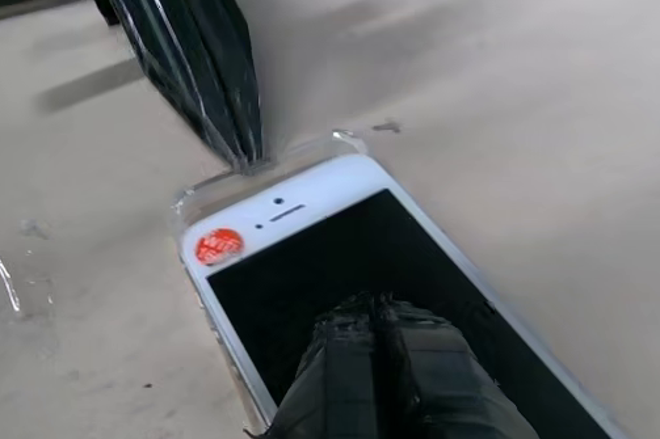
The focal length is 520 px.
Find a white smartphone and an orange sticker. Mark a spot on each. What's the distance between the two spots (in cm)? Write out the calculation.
White smartphone: pixel (336, 231), depth ~ 13.6 cm
Orange sticker: pixel (219, 244), depth ~ 13.7 cm
Offset across the image ~ 3.1 cm
Depth offset = 13.7 - 13.6 = 0.1 cm
Total distance = sqrt(offset across the image**2 + depth offset**2) = sqrt(3.1**2 + 0.1**2) = 3.1 cm
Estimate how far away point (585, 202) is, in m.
0.143
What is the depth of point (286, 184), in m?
0.147
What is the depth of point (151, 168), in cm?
16.1
